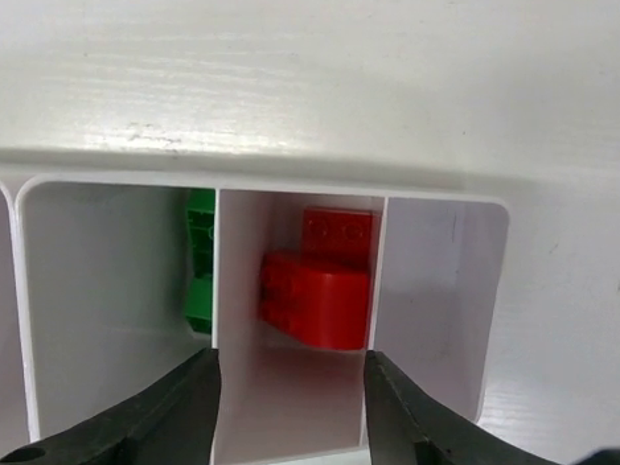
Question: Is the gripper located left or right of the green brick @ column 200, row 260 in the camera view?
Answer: right

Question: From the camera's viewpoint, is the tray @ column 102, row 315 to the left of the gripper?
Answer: yep

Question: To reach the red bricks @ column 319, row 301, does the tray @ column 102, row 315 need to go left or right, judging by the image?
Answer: right

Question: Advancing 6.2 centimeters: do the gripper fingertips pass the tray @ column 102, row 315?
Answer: yep

